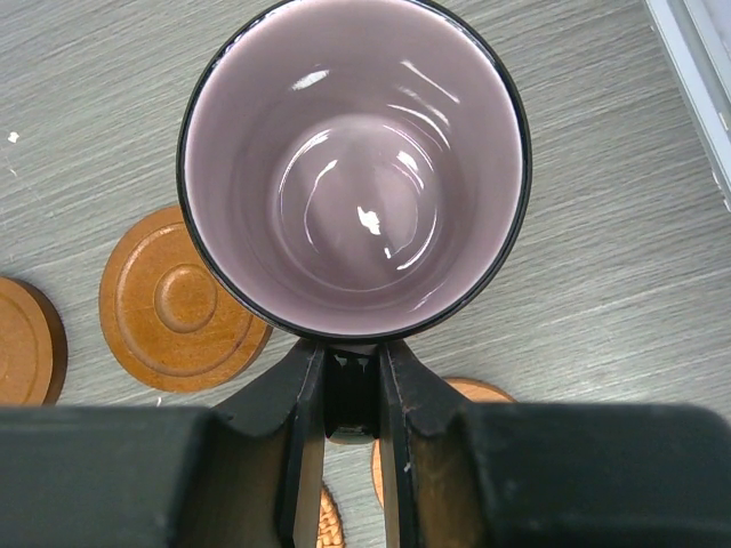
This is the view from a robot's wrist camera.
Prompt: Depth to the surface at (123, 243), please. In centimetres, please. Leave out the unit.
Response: 26.6

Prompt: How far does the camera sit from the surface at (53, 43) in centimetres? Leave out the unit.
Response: 30.2

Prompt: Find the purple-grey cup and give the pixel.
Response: (354, 171)

